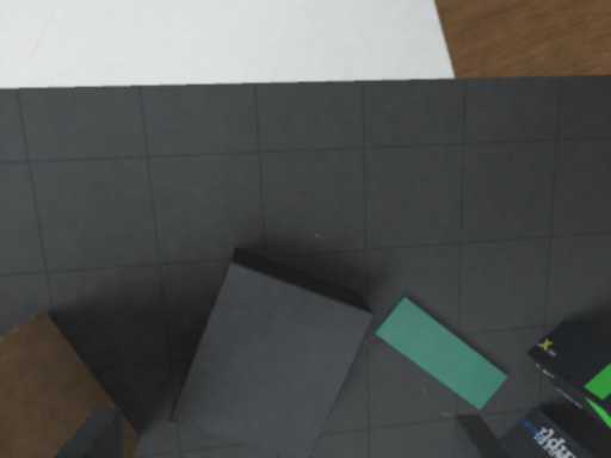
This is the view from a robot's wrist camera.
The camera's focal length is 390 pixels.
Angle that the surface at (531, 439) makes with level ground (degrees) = 90
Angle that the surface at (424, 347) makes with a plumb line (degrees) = 90
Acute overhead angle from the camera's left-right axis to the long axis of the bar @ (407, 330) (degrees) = 38
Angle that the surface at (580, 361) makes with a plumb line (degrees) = 0
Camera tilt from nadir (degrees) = 12
